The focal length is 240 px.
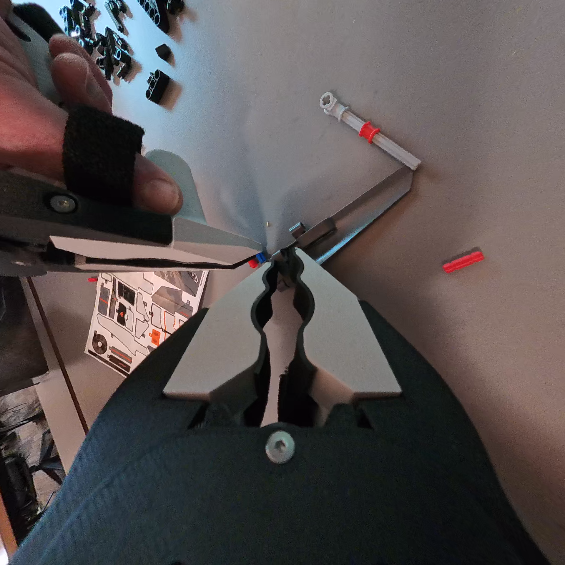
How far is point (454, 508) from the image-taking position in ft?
0.135

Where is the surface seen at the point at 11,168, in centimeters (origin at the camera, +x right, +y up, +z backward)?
(-9.6, 4.0, -8.4)

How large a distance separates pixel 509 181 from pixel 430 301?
6.1 centimetres

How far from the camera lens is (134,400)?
6.1 cm

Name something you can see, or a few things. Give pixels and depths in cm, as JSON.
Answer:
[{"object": "red bush", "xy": [369, 132], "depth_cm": 11.9}, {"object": "grey table", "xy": [438, 330], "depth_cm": 12.2}]

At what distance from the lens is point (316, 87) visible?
0.135 m

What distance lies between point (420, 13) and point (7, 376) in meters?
0.619

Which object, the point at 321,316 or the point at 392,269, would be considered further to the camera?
the point at 392,269

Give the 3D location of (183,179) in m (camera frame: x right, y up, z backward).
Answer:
(-0.053, 0.056, -0.127)

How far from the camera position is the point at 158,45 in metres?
0.190

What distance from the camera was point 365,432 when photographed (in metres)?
0.052

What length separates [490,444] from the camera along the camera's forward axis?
117 millimetres

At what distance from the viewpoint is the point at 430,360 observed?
125mm

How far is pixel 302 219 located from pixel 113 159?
98 mm

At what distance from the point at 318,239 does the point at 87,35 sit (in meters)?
0.308

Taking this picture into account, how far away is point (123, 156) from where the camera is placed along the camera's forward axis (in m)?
0.090

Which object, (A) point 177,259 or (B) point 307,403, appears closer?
(A) point 177,259

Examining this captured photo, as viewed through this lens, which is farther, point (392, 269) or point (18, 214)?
point (392, 269)
